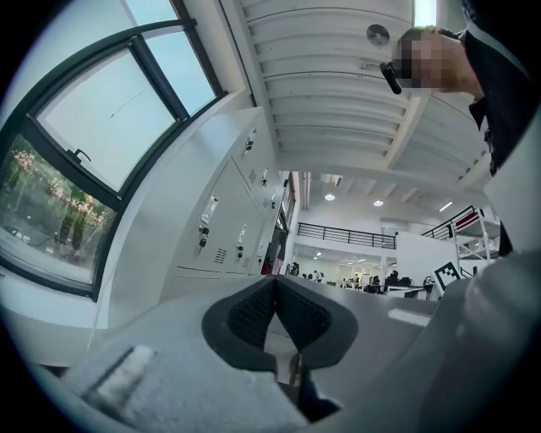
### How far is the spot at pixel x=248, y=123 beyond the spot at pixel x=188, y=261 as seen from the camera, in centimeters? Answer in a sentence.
Relative to the camera, the spot at pixel x=248, y=123 is deeper than the spot at pixel x=188, y=261 by 19.8 cm.

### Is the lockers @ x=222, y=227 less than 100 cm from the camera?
yes

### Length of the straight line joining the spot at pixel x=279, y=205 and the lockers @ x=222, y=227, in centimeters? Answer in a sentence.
Between the spot at pixel x=279, y=205 and the lockers @ x=222, y=227, the distance is 86.7 cm.

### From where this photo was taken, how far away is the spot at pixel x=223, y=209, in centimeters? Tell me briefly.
The spot at pixel x=223, y=209 sits 49.4 cm from the camera.

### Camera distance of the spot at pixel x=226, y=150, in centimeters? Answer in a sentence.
In camera coordinates, the spot at pixel x=226, y=150 has a depth of 45.4 cm.

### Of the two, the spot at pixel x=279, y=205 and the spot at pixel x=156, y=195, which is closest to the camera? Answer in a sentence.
From the camera's viewpoint, the closer of the spot at pixel x=279, y=205 and the spot at pixel x=156, y=195 is the spot at pixel x=156, y=195.

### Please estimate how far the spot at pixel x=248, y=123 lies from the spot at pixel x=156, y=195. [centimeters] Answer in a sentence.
The vector from the spot at pixel x=248, y=123 to the spot at pixel x=156, y=195 has a length of 54.7 cm.

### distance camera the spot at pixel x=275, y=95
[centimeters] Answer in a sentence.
The distance between the lens and the spot at pixel x=275, y=95 is 128.7 cm.

